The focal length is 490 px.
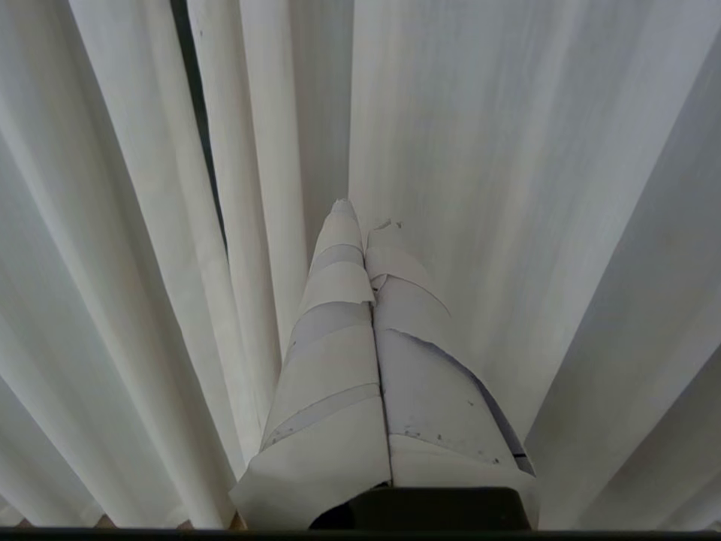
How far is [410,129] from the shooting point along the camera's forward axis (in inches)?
15.56

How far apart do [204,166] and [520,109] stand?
0.789 feet

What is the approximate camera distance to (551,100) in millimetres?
359

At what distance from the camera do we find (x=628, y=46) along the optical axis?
328 millimetres

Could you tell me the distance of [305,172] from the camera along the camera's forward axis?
40.5 centimetres

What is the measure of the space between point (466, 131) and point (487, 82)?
0.127ft

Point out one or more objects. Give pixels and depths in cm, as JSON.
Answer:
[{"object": "curtains", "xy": [514, 188], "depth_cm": 40.8}]

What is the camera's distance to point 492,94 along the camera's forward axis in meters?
0.370

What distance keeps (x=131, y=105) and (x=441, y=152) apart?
0.237 metres

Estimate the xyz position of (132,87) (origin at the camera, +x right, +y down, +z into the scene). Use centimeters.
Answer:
(-15.5, -12.4, 32.0)

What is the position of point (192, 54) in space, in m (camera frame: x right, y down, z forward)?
(-0.113, -0.145, 0.320)

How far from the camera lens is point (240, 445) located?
624 millimetres

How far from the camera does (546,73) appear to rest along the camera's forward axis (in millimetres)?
349

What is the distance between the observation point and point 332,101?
1.241ft
